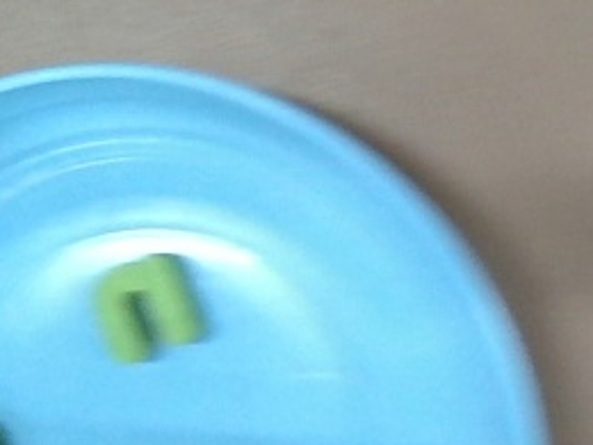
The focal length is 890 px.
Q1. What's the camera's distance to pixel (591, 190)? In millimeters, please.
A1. About 209 mm.

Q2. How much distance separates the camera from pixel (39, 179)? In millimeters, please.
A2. About 233 mm.

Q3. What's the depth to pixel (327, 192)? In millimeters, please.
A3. About 211 mm.

